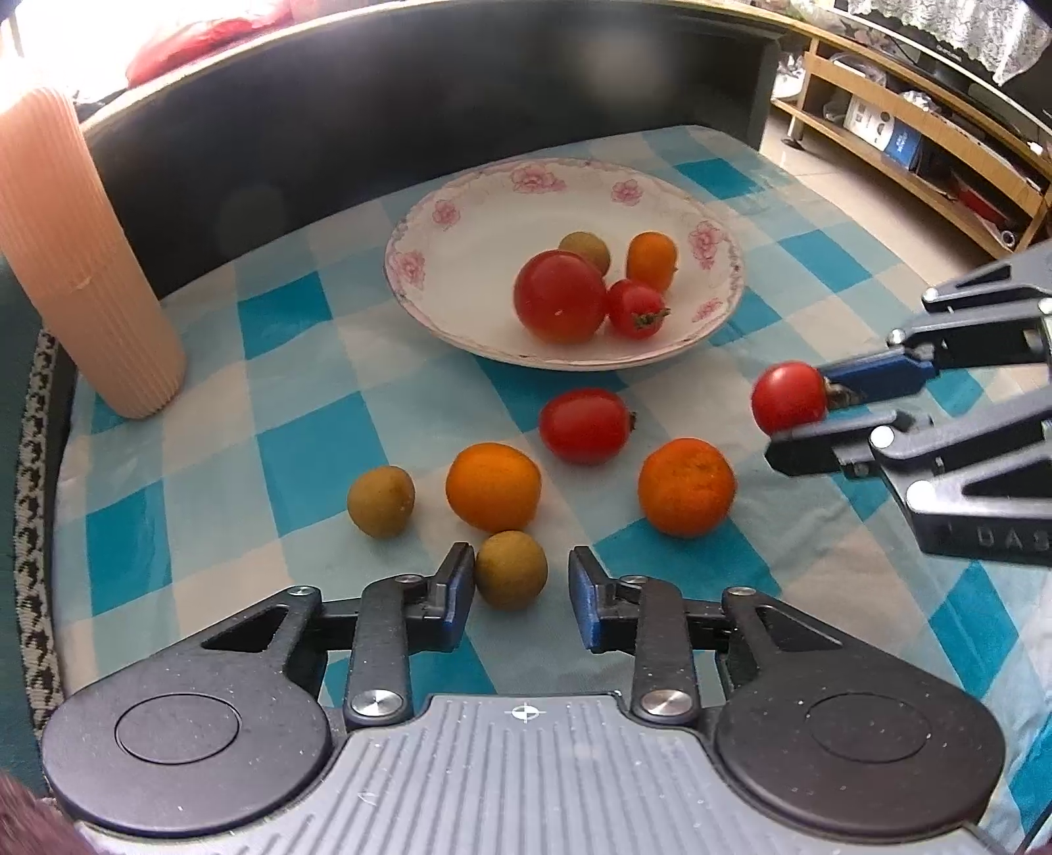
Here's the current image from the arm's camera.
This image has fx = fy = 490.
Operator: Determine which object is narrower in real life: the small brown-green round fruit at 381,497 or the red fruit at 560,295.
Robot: The small brown-green round fruit
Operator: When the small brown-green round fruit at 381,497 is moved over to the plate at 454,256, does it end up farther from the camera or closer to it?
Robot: Farther
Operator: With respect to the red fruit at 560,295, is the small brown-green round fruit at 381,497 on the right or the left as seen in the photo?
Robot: Left
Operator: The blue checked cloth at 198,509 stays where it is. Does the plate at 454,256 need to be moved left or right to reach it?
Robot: Left
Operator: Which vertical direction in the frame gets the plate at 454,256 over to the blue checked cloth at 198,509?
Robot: Down
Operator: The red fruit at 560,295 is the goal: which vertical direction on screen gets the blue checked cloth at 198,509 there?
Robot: Up
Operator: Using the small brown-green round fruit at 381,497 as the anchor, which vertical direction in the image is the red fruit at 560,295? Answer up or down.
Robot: Up
